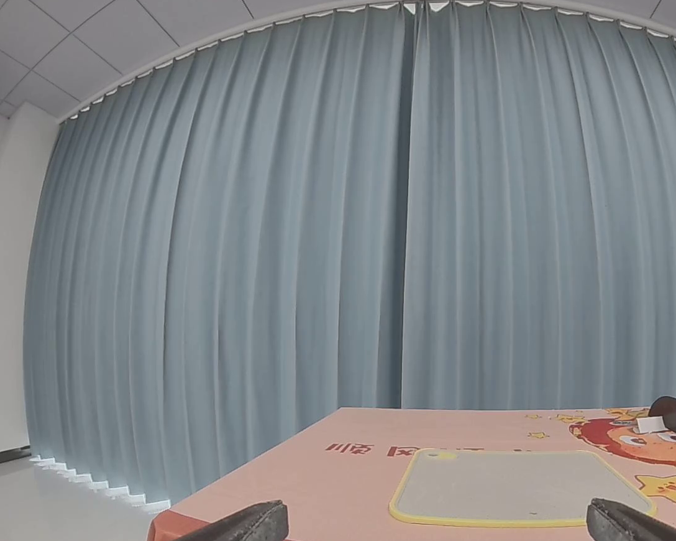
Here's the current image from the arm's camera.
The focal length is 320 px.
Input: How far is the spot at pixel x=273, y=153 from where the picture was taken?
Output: By my estimate, the spot at pixel x=273, y=153 is 160.4 cm from the camera.
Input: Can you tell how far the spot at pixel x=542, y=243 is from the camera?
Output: The spot at pixel x=542, y=243 appears at a camera distance of 114.7 cm.
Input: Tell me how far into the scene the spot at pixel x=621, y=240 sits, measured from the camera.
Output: Measured from the camera, the spot at pixel x=621, y=240 is 103.4 cm away.
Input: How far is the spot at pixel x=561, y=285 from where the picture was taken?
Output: The distance between the lens and the spot at pixel x=561, y=285 is 106.6 cm.
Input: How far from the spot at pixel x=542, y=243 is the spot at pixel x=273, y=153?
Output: The segment joining the spot at pixel x=273, y=153 and the spot at pixel x=542, y=243 has a length of 128.9 cm.
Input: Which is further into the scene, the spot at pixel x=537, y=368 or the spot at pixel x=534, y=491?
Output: For the spot at pixel x=537, y=368 versus the spot at pixel x=534, y=491, the deeper object is the spot at pixel x=537, y=368.
